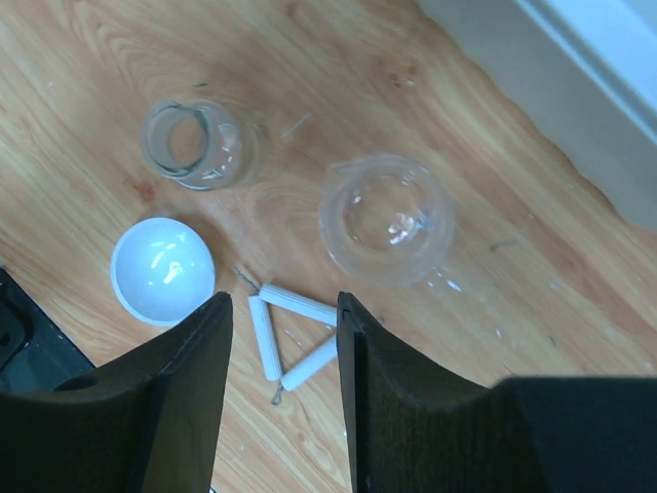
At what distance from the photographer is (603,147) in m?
0.174

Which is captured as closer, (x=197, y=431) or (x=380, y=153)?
(x=197, y=431)

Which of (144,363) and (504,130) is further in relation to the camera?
(504,130)

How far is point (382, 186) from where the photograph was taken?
0.259 metres

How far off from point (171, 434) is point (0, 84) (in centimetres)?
30.9

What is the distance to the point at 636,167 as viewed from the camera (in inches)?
6.34

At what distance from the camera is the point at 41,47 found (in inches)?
10.59

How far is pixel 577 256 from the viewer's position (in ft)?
0.833

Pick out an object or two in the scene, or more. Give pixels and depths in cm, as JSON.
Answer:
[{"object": "white triangle", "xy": [292, 334], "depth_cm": 27.6}, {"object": "white dome", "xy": [163, 270], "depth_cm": 26.3}]

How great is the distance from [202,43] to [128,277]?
14.8cm

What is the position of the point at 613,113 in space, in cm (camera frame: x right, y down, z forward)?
(8.1, -3.8, 12.9)

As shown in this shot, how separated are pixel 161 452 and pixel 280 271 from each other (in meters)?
0.204

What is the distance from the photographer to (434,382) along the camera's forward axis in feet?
0.246

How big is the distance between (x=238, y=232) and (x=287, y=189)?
41 mm

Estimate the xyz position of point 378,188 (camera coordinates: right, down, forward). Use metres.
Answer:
(0.029, -0.034, 0.260)

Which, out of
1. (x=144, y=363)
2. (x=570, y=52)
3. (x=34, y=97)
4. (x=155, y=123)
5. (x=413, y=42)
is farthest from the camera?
(x=34, y=97)

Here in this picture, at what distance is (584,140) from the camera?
18.7 cm

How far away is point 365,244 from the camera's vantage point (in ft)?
0.869
